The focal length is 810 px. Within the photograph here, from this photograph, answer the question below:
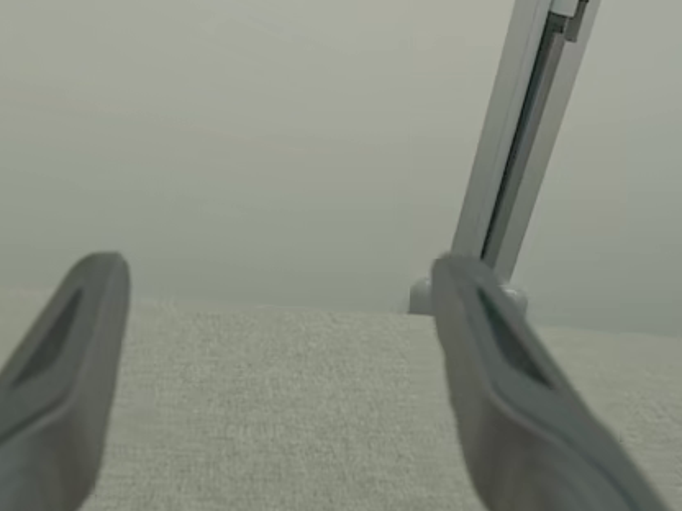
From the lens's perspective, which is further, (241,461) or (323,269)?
(323,269)

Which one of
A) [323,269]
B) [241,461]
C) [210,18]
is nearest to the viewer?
[241,461]

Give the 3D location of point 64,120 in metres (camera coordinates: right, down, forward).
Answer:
(-0.225, -0.110, 0.639)

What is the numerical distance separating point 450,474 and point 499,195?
0.457 meters

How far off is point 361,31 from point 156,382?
38.6 cm

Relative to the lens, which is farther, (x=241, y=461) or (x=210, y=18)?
(x=210, y=18)

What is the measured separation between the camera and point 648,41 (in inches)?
26.09

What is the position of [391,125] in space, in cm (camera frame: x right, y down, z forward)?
(4.1, -10.9, 67.0)

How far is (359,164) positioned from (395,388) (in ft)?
1.148

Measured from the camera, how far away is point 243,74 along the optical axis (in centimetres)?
63.7

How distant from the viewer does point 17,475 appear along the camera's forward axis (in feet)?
0.235

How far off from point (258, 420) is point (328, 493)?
4.8cm

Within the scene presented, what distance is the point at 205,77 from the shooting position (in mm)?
635

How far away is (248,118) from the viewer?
25.75 inches

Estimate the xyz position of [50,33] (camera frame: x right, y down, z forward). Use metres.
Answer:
(-0.226, -0.172, 0.606)

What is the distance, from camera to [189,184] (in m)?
0.675

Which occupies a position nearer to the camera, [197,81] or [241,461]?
[241,461]

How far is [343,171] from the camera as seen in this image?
68.5 centimetres

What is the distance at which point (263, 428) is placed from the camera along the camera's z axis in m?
0.320

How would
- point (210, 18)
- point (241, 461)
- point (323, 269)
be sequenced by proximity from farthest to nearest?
point (323, 269) > point (210, 18) > point (241, 461)

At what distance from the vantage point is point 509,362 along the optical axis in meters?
0.090

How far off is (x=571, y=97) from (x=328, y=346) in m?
0.393

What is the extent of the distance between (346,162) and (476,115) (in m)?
0.115
